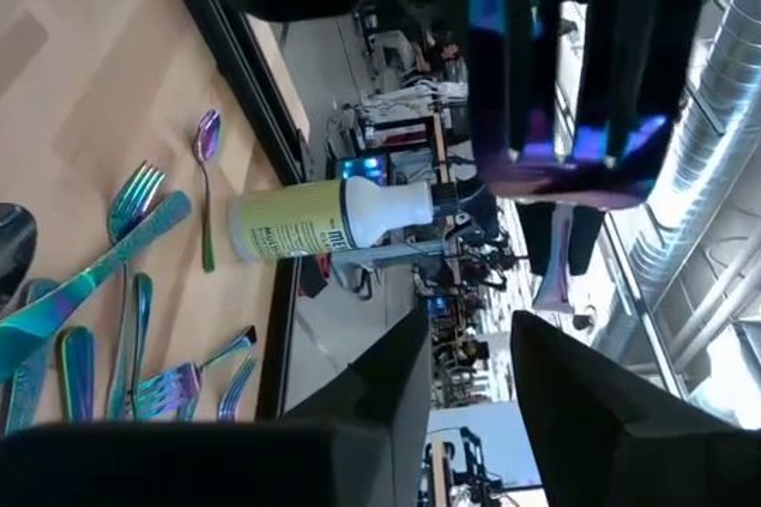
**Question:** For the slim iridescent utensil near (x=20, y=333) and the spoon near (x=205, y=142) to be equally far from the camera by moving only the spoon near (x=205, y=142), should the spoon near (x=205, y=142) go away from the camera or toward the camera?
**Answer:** toward the camera

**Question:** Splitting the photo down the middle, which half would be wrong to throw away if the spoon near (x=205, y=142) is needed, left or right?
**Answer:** left

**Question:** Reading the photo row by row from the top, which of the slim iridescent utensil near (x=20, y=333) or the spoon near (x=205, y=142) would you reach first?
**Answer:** the spoon

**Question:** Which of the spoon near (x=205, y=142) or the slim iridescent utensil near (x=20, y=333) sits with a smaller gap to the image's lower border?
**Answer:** the slim iridescent utensil

